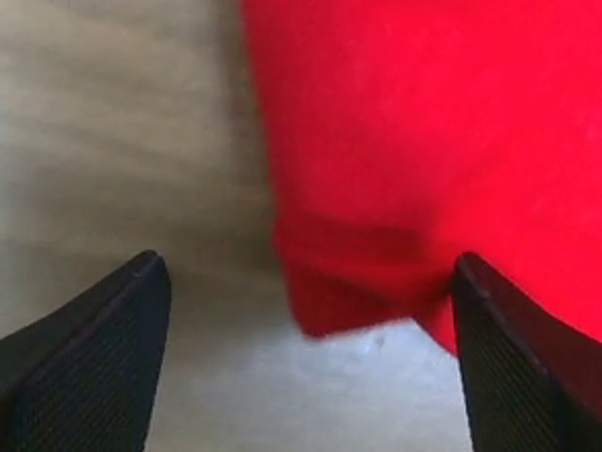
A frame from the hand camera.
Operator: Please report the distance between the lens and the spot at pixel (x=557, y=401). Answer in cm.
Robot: Its depth is about 8.1 centimetres.
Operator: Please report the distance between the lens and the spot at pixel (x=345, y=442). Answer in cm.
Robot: Its depth is about 17.6 centimetres.
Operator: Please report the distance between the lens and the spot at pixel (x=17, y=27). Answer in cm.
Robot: Its depth is about 13.8 centimetres.
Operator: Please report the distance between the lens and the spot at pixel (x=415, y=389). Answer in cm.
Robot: Its depth is about 17.5 centimetres.
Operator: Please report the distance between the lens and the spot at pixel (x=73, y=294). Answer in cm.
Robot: Its depth is about 15.4 centimetres.
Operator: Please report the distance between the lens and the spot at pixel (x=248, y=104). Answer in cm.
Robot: Its depth is about 15.0 centimetres.
